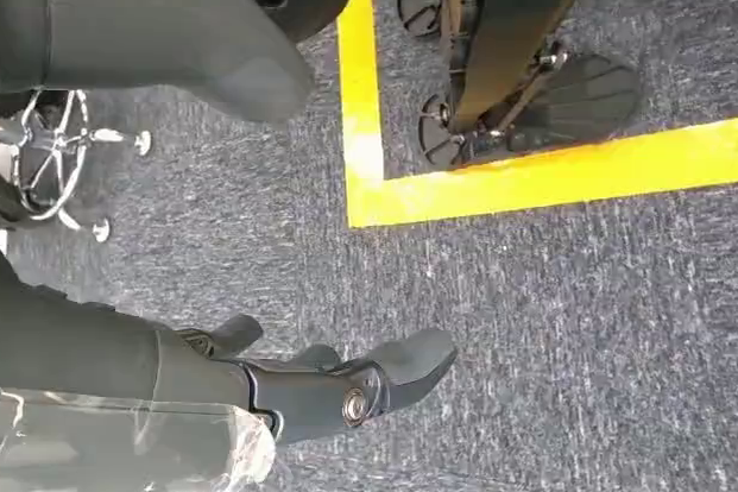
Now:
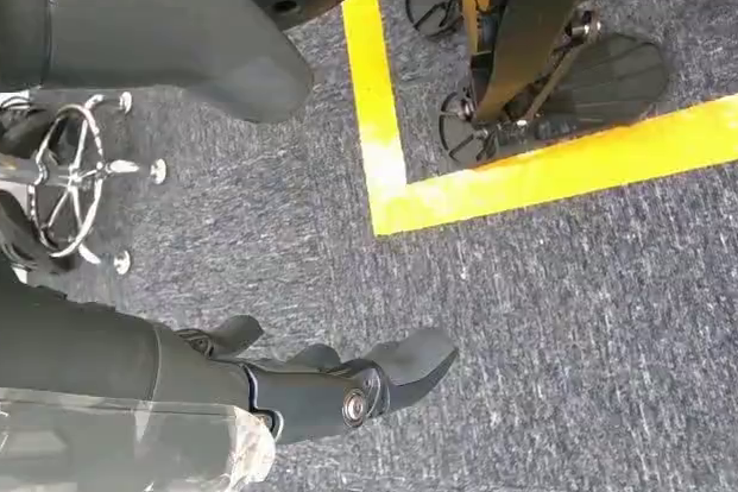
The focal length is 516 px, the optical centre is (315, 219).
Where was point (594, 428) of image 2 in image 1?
[536, 427]
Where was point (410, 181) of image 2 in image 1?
[387, 177]
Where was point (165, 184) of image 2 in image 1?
[149, 157]
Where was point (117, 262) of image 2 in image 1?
[96, 229]
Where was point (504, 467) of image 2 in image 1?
[450, 457]
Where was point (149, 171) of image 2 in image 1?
[133, 142]
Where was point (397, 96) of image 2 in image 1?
[382, 92]
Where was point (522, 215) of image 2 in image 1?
[489, 221]
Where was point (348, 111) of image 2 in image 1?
[334, 102]
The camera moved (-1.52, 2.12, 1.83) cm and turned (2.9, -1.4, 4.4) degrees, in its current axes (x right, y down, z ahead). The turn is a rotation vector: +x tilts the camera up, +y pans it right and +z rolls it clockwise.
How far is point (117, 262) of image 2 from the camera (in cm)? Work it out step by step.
Same point in image 1: (96, 229)
Lens distortion: small
Corrected for the turn = (96, 229) rotated by (-2.9, 1.4, -4.4) degrees = (112, 271)
Shift in y = 271 − 262 = 9 px, too small to triangulate
Depth ≈ 104.3 cm
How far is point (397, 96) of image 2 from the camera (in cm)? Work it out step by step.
Same point in image 1: (382, 92)
Lens distortion: small
Corrected for the turn = (382, 92) rotated by (-2.9, 1.4, -4.4) degrees = (385, 114)
Shift in y = 114 − 96 = 18 px
Pixels from centre = 114 − 219 = -105 px
Depth = (focal length × move down − pixels from centre × move ahead) / shift = (516 × 2.12 − (-105) × 1.83) / 18 = (1093.92 − (-192.15)) / 18 = 1286.07 / 18 = 71.4 cm
